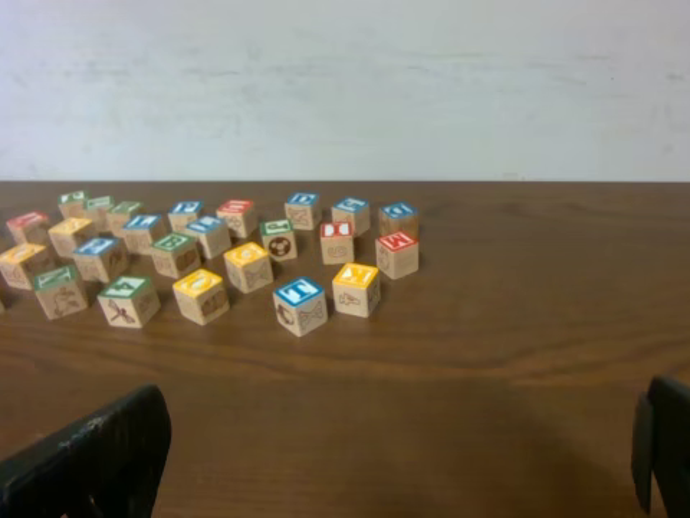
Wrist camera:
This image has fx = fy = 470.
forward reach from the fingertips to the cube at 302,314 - 231 millimeters.
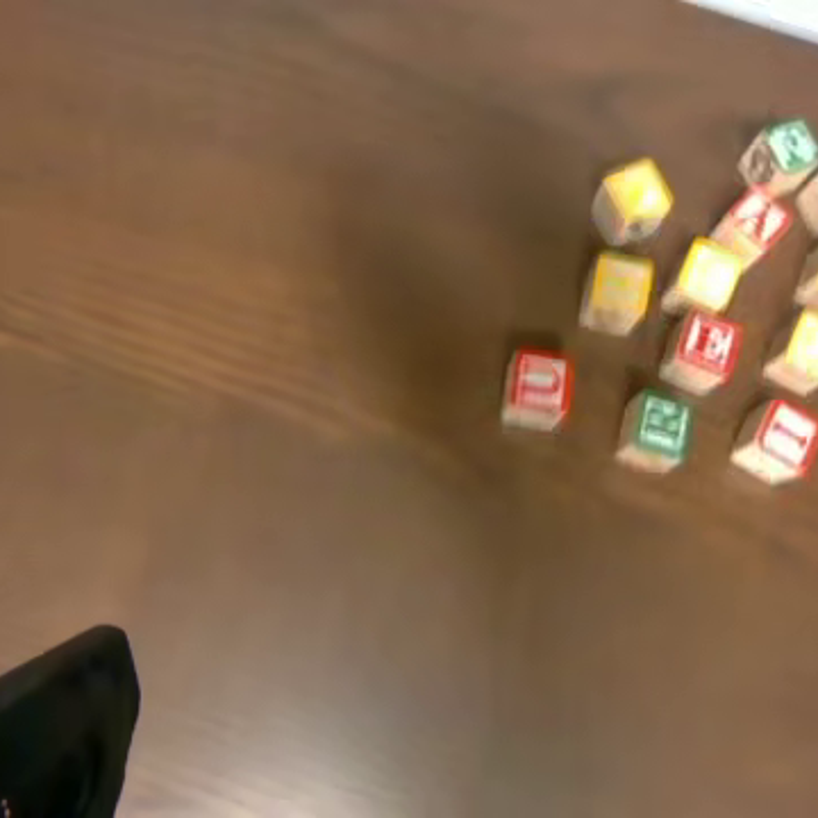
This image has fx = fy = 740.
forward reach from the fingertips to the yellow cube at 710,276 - 321 millimeters.
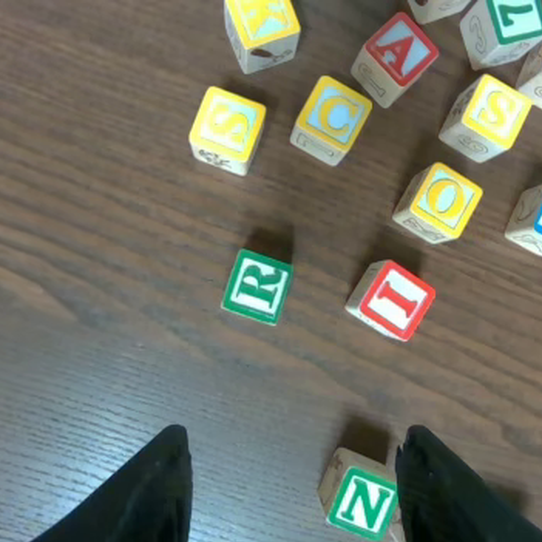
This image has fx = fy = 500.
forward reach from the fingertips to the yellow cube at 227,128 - 176 millimeters.
